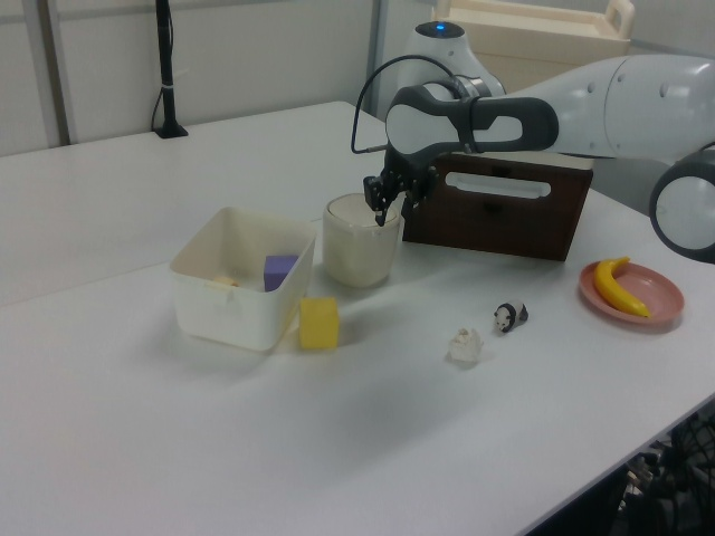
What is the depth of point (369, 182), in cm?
109.7
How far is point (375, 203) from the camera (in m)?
1.124
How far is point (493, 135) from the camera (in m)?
0.794
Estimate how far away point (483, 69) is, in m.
0.929
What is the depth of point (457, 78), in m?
0.914
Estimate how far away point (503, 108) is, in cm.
77.5
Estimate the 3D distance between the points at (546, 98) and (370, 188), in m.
0.398
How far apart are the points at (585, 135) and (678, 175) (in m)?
0.144
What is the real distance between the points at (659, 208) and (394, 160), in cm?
50.1
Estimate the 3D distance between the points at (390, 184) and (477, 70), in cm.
25.3
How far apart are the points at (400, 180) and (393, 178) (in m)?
0.013
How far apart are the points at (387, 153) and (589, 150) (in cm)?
39.3
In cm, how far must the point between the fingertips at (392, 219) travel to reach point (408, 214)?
2.8
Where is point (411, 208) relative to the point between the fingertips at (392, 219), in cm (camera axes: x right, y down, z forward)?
3.2, -1.8, -1.6
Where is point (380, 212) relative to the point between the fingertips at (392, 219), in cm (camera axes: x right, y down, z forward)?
-2.3, -0.8, -4.0
